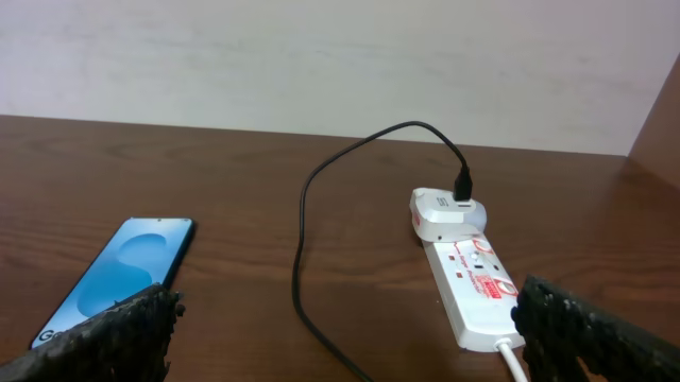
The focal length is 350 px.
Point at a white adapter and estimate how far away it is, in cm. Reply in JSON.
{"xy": [478, 291], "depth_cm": 29.2}
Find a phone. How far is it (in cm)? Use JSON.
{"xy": [138, 260], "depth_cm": 31.7}
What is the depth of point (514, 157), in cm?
59.3
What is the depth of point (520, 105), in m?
0.583
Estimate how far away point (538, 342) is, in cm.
8.0
